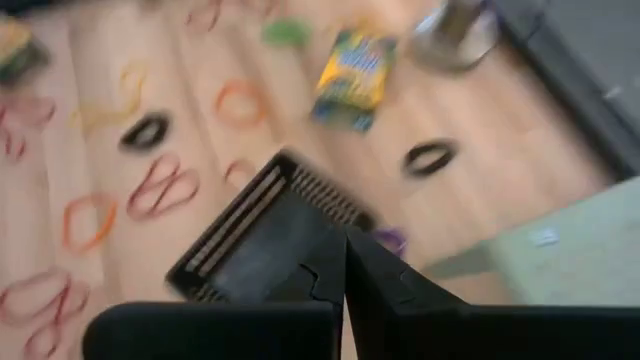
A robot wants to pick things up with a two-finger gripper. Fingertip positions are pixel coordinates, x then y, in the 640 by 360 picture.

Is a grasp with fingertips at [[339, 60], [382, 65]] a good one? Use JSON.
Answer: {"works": false, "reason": "too_narrow"}

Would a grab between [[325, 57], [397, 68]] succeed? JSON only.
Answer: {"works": true}

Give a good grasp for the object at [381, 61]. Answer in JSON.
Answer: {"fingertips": [[320, 68], [392, 86]]}

